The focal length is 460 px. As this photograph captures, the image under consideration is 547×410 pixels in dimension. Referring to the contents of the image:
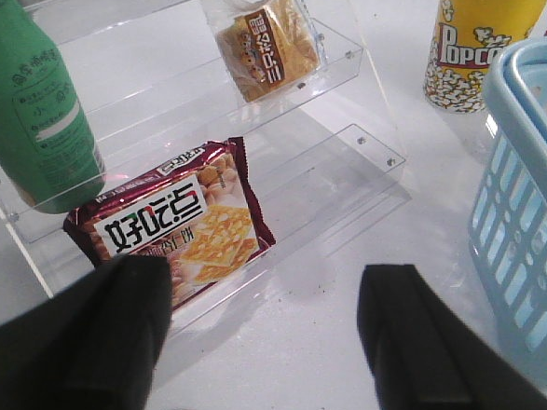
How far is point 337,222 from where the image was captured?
468mm

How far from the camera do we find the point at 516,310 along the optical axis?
361 millimetres

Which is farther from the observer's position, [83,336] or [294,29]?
[294,29]

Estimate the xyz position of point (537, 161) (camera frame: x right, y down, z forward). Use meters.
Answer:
(0.154, -0.025, 0.269)

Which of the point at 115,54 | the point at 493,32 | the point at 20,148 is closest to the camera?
the point at 20,148

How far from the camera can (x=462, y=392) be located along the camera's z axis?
7.2 cm

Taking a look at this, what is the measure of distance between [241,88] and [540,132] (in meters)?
0.24

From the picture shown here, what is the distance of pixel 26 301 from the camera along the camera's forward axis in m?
0.42

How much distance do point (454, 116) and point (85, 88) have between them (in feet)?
1.61

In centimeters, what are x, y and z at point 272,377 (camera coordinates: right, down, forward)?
(-0.1, 13.7, 37.0)

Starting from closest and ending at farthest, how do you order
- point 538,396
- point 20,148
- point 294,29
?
point 538,396, point 20,148, point 294,29

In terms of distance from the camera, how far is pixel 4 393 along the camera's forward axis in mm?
66

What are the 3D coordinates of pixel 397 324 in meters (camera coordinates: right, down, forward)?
(0.024, 0.023, 0.089)

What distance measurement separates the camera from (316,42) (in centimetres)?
43.0

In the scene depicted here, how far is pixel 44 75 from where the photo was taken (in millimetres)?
275

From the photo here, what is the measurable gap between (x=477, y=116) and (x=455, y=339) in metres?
0.55

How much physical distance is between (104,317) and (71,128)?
0.837 feet

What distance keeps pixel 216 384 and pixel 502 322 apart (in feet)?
0.79

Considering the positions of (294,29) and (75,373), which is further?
(294,29)

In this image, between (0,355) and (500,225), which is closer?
(0,355)

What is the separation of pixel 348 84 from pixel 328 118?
8.0 centimetres

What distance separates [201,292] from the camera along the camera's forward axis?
39.6 cm

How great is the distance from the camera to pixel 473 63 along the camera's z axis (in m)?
0.51
